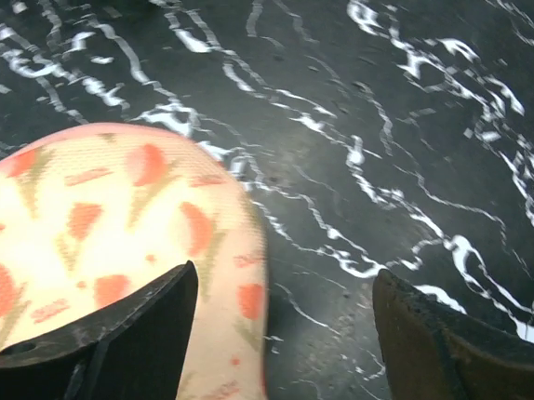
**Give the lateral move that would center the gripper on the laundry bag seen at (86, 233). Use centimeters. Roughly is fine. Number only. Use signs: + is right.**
-11

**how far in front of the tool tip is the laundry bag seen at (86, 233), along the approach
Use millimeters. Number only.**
52

